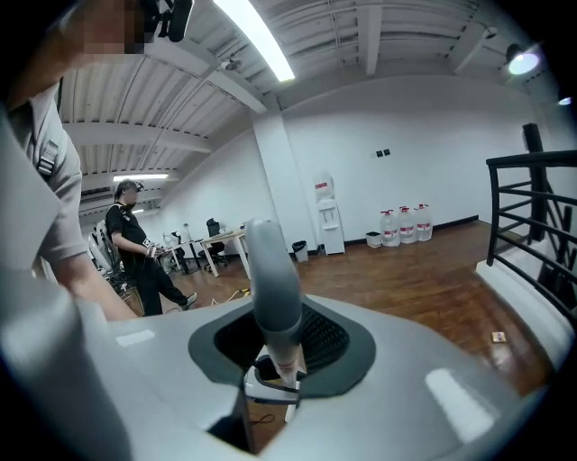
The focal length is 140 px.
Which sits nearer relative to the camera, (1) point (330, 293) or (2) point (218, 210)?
(1) point (330, 293)

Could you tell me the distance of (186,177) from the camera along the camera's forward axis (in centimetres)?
336.6

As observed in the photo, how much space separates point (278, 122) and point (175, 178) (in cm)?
352.9

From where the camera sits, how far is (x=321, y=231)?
7.486 ft

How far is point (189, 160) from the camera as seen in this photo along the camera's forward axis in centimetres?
314.8

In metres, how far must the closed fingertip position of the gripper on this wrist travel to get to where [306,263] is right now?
2.049

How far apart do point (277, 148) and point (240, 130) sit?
110.0 cm

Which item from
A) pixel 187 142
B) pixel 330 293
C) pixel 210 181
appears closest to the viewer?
pixel 330 293

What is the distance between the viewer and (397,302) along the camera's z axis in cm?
84.0

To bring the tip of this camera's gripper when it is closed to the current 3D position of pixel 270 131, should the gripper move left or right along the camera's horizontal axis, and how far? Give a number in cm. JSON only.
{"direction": "left", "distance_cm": 23.5}

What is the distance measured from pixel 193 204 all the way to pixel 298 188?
3.133 meters

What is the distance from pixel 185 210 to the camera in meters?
3.689

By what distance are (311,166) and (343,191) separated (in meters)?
0.667

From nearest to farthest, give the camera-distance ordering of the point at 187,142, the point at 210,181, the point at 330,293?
the point at 330,293 < the point at 187,142 < the point at 210,181

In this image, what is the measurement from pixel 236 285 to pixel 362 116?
10.759 feet

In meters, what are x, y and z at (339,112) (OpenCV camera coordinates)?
(0.891, -1.837, 1.730)

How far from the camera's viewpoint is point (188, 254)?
151.24 inches

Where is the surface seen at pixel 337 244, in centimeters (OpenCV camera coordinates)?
(83.9, 28.0, 204.5)

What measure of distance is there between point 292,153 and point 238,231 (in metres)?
1.530

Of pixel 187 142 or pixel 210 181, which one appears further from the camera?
pixel 210 181

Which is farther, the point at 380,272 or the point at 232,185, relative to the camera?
the point at 232,185

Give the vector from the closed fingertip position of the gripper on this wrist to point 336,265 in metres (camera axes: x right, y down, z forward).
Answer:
(0.724, 0.474, 1.647)

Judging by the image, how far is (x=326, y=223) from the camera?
205.3 centimetres

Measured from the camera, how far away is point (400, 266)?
4.062ft

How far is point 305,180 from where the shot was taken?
2.239 m

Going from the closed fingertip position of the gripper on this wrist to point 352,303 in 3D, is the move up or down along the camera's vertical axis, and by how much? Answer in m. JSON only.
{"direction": "down", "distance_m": 0.624}

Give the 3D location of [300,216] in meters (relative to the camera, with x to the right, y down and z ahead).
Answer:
(0.271, -0.167, 2.220)
